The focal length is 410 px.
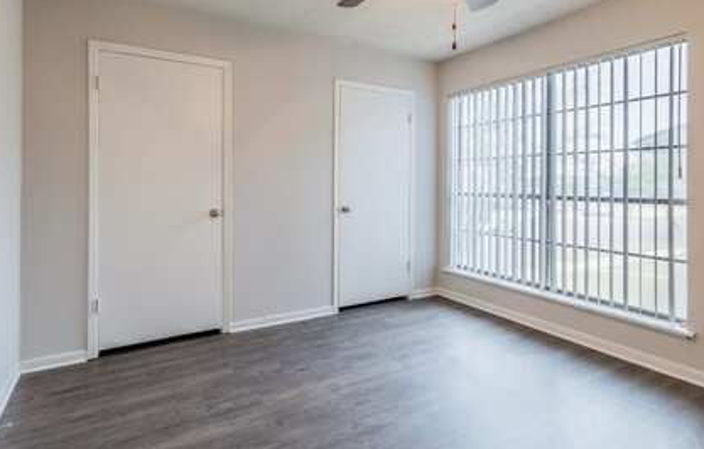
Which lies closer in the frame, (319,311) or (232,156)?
(232,156)

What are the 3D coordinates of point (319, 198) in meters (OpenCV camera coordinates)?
(-0.30, -0.24, 3.50)

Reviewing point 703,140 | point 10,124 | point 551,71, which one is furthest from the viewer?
point 551,71

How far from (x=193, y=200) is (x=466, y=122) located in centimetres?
269

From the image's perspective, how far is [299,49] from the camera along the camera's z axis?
10.6 ft

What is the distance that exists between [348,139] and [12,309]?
267 cm

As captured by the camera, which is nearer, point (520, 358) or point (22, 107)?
point (22, 107)

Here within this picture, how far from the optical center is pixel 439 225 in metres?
4.32

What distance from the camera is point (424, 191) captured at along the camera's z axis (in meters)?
4.19

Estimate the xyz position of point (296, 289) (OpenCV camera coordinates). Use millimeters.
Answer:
(-492, 523, 3437)

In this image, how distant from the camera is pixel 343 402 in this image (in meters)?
2.25

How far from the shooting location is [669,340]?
2750 millimetres

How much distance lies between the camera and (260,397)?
2261mm

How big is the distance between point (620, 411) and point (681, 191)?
4.48 feet

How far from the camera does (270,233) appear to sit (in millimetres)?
3269

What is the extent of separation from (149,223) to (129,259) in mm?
269

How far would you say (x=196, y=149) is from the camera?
285 cm

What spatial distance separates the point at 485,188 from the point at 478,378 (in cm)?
192

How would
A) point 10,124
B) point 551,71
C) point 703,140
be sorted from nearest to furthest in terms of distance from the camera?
point 10,124 → point 703,140 → point 551,71

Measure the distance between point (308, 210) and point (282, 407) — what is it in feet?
5.43

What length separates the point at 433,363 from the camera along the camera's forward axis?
276 cm

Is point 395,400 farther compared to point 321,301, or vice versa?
point 321,301

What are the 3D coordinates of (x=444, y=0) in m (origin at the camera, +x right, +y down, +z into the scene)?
(0.61, -1.53, 2.70)
